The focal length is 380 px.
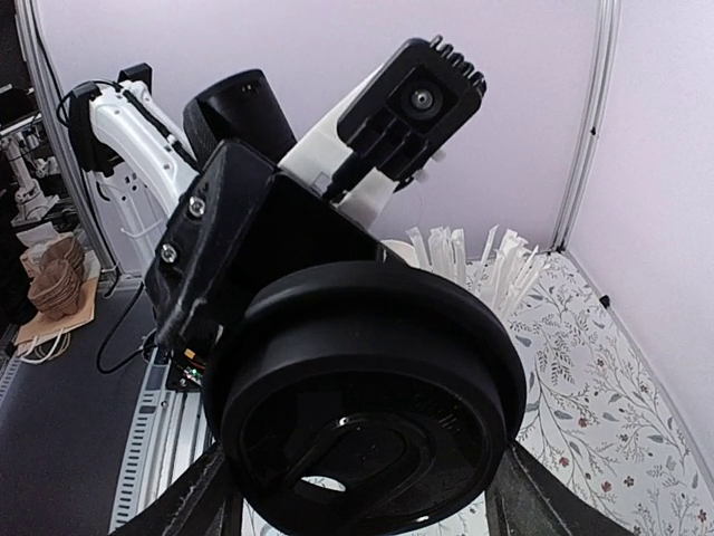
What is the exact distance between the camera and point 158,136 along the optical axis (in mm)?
287

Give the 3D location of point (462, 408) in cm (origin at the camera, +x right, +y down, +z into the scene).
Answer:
(2.1, 2.9, 7.2)

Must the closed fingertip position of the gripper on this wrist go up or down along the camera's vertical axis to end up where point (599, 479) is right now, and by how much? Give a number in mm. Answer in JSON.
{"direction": "down", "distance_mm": 235}

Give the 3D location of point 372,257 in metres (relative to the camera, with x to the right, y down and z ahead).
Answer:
(0.005, -0.003, 0.146)

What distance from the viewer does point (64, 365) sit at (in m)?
0.55

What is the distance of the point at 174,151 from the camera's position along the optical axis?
0.933 feet

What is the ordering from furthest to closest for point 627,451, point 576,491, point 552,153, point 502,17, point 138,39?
point 552,153
point 502,17
point 138,39
point 627,451
point 576,491

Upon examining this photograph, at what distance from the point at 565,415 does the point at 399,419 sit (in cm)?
52.8

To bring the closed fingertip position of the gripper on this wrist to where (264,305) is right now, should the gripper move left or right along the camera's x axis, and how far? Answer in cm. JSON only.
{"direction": "left", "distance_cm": 2.1}

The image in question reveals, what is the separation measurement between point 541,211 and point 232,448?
0.84m

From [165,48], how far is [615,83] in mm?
793

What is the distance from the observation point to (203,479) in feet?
0.23

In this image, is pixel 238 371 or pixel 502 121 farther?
pixel 502 121

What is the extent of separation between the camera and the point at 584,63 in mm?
567

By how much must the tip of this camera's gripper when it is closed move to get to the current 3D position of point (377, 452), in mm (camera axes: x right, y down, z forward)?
(3, -10, -14)

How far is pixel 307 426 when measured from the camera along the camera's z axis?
7.6cm

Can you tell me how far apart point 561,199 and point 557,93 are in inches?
9.79

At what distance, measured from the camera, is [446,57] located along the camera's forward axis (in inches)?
4.56

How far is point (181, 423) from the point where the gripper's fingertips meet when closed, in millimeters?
503

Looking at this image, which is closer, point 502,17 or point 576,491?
point 576,491

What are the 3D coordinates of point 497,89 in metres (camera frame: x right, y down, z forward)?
(0.247, -0.313, 0.600)

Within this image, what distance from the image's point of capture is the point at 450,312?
0.251 ft

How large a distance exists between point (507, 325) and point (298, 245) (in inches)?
22.13

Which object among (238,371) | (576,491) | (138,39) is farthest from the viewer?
(138,39)

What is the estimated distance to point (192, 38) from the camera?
488mm

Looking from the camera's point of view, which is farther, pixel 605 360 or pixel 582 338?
pixel 582 338

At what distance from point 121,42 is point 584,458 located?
3.090ft
